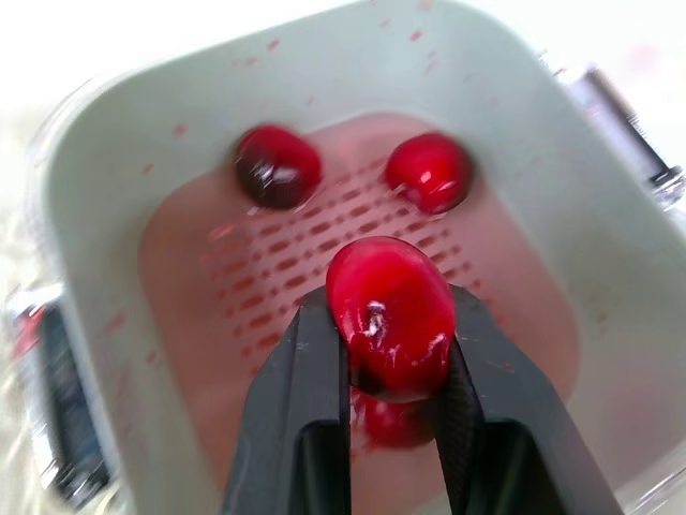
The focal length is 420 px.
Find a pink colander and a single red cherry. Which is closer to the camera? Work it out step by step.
Pink colander: at (215, 279), depth ≈ 15.4 cm
Single red cherry: at (391, 306), depth ≈ 7.0 cm
Depths: 7.0 < 15.4
Answer: single red cherry
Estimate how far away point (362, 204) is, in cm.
16.9
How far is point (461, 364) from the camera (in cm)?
6.4
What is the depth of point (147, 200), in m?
0.15
